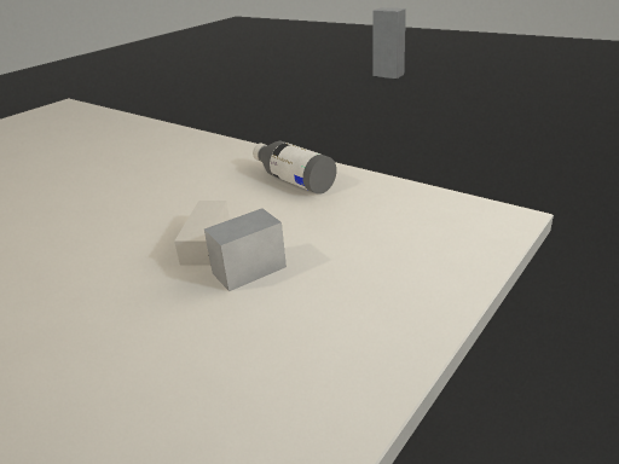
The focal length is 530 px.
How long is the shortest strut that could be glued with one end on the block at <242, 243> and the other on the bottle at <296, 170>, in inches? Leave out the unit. 6.0
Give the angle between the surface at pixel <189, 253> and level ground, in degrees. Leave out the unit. 90
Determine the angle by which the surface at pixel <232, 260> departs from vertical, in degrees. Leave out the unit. 0
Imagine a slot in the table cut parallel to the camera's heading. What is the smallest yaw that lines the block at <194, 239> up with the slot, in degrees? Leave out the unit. 8
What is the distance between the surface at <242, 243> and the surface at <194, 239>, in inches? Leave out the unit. 3.4
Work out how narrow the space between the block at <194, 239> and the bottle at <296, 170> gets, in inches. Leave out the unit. 5.0
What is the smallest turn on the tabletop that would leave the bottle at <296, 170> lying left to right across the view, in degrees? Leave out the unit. 46
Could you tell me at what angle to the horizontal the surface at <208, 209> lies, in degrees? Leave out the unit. 0
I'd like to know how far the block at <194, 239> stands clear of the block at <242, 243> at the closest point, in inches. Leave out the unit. 0.7
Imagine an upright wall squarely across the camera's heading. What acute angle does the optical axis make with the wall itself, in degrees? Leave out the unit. 59
